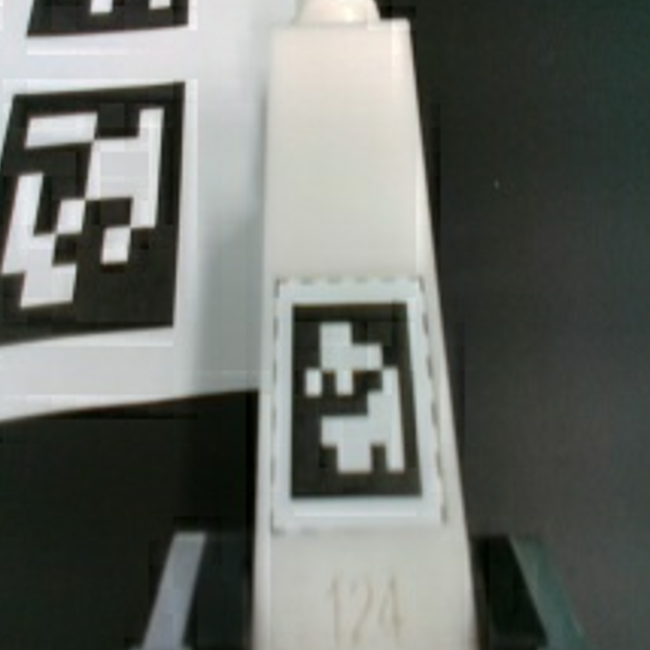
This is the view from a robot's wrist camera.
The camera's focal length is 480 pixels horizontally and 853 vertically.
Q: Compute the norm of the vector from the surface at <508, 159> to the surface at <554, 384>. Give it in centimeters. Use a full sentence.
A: The surface at <508, 159> and the surface at <554, 384> are 4.1 centimetres apart.
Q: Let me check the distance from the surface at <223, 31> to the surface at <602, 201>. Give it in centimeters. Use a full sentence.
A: distance from the surface at <223, 31> to the surface at <602, 201> is roughly 11.3 centimetres
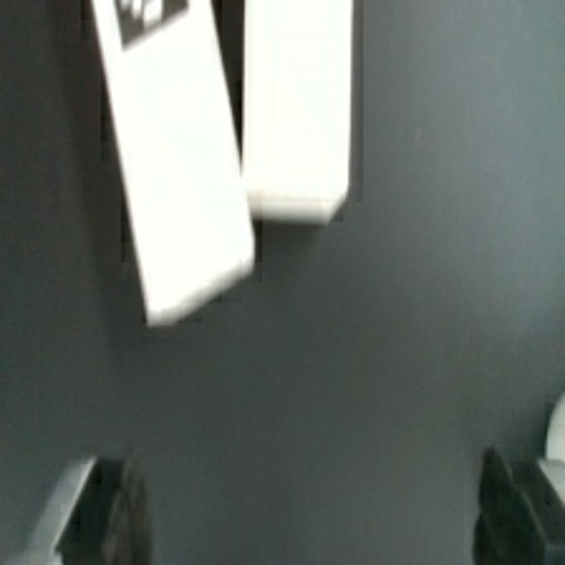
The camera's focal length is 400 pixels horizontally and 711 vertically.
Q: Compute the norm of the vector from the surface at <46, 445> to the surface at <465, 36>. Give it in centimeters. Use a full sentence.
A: The surface at <46, 445> and the surface at <465, 36> are 17.0 centimetres apart.
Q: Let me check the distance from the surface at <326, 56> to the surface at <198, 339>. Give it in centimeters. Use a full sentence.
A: distance from the surface at <326, 56> to the surface at <198, 339> is roughly 6.9 centimetres
